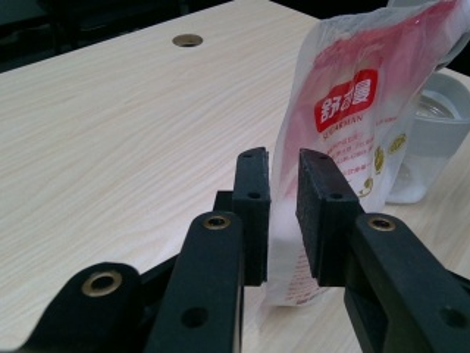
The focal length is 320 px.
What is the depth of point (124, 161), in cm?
32.6
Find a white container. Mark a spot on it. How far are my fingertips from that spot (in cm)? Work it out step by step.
Where the fingertips would meet: pixel (288, 197), depth ≈ 11.4 cm
White container: pixel (448, 111), depth ≈ 27.4 cm
Ahead = object depth - fingertip depth = 27.4 - 11.4 = 16.0 cm
Right of the fingertips ≈ 15.2 cm
Down from the fingertips ≈ -6.4 cm
Straight-line distance = √(ahead² + right² + down²) = √(16.0² + 15.2² + (-6.4)²) = 23.0 cm
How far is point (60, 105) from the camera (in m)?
0.38
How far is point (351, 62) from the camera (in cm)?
10.8
